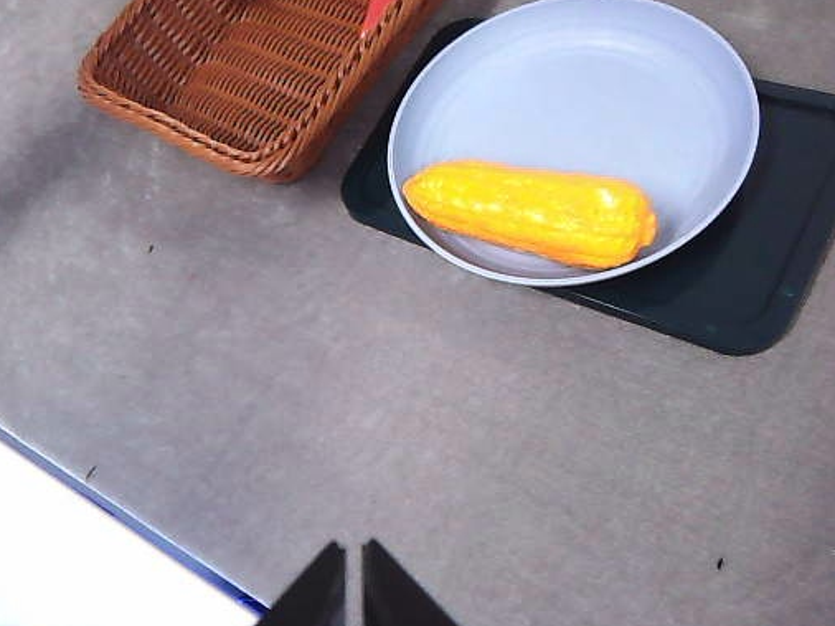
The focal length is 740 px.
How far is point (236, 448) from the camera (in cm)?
43.7
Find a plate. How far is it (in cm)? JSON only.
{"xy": [598, 81], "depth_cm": 44.9}
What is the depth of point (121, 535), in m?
0.43
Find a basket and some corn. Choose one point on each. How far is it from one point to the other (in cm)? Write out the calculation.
Basket: pixel (246, 80), depth ≈ 54.0 cm
Corn: pixel (576, 220), depth ≈ 37.1 cm
Offset in the image plane ≈ 23.3 cm
Depth offset = 54.0 − 37.1 = 16.9 cm
Distance = √(offset in the image plane² + depth offset²) = √(23.3² + 16.9²) = 28.8 cm
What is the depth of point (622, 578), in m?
0.35
